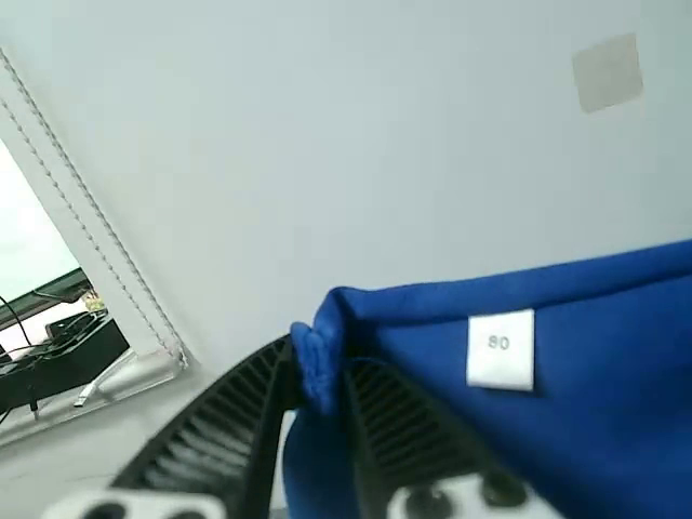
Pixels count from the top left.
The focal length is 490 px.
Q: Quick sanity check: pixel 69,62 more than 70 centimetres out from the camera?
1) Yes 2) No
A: 2
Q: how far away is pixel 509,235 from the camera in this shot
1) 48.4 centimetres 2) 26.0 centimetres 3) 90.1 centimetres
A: 1
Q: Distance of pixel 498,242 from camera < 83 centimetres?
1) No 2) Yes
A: 2
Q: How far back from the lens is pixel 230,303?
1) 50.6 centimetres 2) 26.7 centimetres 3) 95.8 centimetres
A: 1
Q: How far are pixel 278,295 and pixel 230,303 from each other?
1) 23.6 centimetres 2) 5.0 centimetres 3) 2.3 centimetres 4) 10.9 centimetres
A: 2
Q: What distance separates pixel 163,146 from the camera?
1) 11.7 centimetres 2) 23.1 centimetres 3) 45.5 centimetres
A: 3
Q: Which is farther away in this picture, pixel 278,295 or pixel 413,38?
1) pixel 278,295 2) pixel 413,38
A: 1
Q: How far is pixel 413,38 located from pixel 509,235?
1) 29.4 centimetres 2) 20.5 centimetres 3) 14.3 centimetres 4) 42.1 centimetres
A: 2
